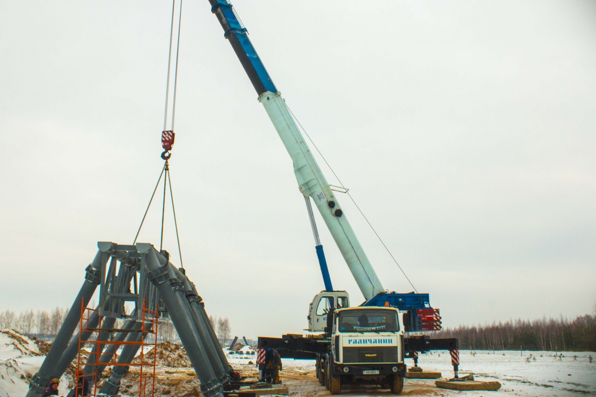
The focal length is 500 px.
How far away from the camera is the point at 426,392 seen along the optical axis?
1402 cm

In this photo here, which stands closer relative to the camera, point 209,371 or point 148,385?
point 209,371

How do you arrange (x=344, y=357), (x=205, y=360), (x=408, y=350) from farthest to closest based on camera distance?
1. (x=408, y=350)
2. (x=344, y=357)
3. (x=205, y=360)

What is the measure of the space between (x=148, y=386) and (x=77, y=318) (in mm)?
6198

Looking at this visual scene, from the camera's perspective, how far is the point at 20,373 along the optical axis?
48.1 ft

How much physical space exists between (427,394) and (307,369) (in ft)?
45.9

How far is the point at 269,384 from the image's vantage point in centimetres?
1520

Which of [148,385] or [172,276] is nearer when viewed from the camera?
[172,276]

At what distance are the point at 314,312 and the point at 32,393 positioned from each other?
883 centimetres

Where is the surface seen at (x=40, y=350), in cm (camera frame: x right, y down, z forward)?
(-1000, 591, 1930)

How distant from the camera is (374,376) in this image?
1334 cm

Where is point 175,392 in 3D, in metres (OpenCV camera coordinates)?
(-3.77, 5.95, 15.47)

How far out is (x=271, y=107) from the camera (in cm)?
1760

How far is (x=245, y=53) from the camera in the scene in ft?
58.2

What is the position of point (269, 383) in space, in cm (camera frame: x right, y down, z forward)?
(-92, 577, 1586)

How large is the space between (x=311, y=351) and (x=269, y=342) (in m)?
1.51

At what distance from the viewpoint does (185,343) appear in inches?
439

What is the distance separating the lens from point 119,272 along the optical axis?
11.8 metres

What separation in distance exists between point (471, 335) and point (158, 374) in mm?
65781

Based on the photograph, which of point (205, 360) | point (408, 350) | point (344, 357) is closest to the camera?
point (205, 360)

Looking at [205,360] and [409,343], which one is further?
[409,343]

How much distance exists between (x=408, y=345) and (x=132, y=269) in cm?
930

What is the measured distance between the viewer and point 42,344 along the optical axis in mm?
20360
